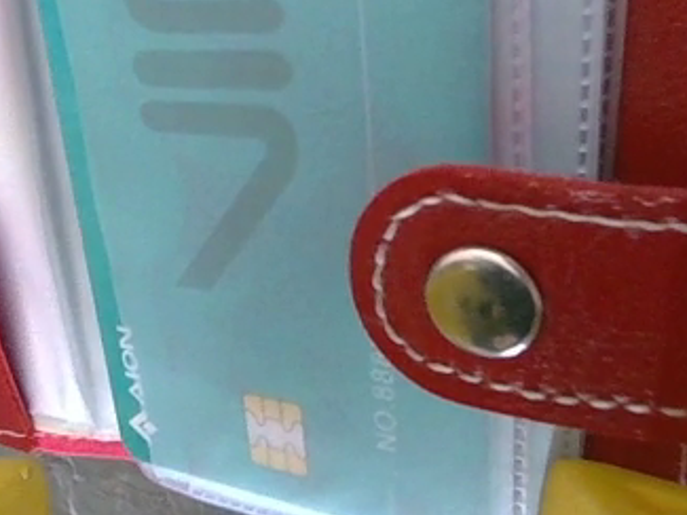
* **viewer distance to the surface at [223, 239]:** 4 inches
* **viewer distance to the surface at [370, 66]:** 3 inches
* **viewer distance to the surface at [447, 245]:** 3 inches
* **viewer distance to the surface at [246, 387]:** 4 inches
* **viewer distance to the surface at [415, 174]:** 3 inches
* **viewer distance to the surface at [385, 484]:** 4 inches
